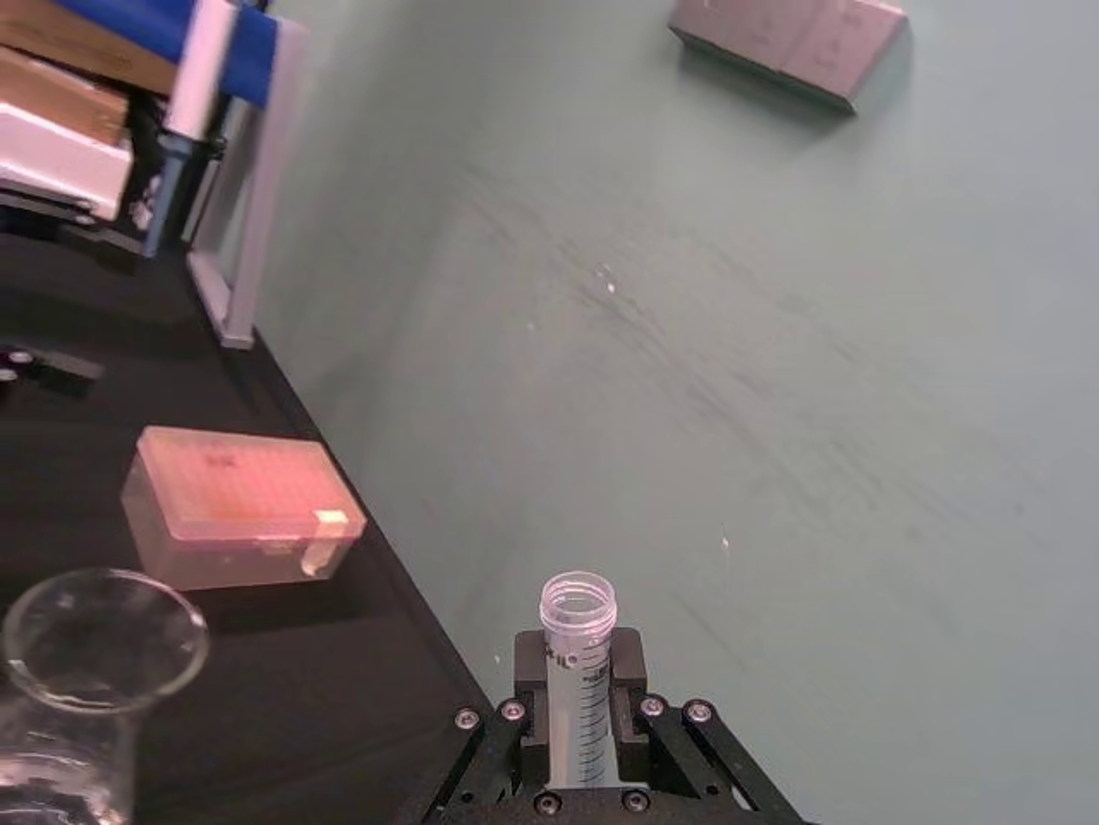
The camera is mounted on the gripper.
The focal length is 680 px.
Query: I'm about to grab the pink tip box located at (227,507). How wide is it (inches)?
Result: 3.6 in
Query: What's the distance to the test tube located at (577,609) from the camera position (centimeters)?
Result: 15.3 cm
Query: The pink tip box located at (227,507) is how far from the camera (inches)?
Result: 14.7 in
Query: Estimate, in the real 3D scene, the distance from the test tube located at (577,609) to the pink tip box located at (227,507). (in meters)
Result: 0.288 m
